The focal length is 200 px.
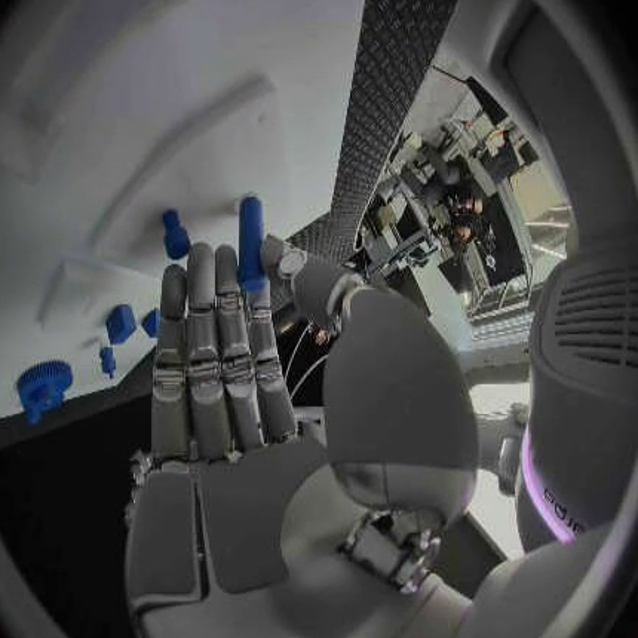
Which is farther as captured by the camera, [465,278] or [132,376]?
[465,278]

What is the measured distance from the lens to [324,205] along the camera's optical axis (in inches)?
8.23

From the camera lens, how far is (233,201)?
0.113 metres

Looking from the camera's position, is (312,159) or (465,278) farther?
(465,278)

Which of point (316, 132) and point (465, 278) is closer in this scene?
point (316, 132)

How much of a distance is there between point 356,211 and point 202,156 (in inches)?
10.38

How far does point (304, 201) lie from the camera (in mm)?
175

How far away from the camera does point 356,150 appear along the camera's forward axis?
0.514 ft

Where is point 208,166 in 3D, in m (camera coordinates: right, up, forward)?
(-0.054, 0.062, 0.079)

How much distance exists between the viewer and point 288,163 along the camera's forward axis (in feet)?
0.387

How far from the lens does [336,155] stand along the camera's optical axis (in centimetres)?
14.0

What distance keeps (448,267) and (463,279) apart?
27.0cm

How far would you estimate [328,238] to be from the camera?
32.6 centimetres

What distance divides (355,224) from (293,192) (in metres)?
0.230

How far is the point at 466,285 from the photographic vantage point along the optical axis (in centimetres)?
253.2

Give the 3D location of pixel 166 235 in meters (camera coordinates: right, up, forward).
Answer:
(-0.075, 0.034, 0.077)

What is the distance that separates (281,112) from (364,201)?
0.737ft

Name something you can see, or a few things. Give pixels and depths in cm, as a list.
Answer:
- short blue peg (252, 236): 11.0 cm
